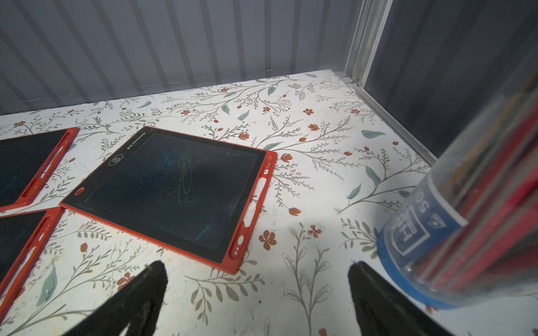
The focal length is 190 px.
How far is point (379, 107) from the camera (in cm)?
38.3
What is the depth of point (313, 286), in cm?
15.3
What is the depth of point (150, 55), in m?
0.364
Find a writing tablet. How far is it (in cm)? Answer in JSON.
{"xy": [174, 187], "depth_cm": 22.2}
